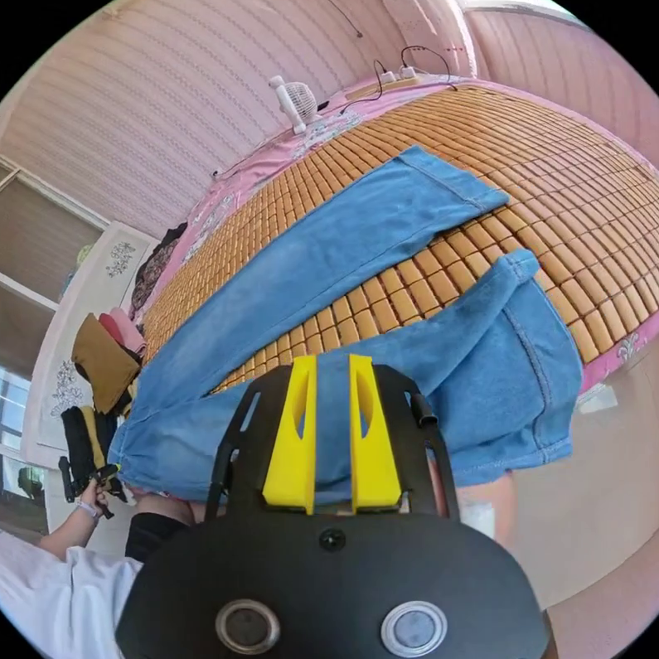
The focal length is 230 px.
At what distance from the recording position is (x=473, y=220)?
23.8 centimetres

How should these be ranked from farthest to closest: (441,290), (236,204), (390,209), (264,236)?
1. (236,204)
2. (264,236)
3. (390,209)
4. (441,290)

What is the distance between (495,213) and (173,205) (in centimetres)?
216.2

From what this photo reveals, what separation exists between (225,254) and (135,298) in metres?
1.10

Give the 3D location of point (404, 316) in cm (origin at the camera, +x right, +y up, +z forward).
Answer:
(7.8, 1.5, 23.9)

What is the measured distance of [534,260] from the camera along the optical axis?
0.556 ft

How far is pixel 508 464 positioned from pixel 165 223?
7.776 ft

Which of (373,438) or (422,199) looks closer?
(373,438)

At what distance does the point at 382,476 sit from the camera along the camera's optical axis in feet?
0.19

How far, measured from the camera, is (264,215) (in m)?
0.57

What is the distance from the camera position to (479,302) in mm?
183

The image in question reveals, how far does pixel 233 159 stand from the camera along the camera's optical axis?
4.677 feet

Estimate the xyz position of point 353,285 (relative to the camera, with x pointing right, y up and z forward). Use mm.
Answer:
(29, 55, 288)

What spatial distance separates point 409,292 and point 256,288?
0.28m

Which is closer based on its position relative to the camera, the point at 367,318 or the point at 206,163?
the point at 367,318

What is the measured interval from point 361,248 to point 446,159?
235mm

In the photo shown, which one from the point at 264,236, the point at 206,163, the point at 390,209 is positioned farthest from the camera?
the point at 206,163

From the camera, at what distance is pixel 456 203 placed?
249 millimetres

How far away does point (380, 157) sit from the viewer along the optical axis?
415 mm

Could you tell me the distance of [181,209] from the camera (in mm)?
1587

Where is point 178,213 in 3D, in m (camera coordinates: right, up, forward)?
(-1.249, 0.996, 1.603)

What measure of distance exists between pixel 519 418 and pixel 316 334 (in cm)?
23.7

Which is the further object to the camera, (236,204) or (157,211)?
(157,211)
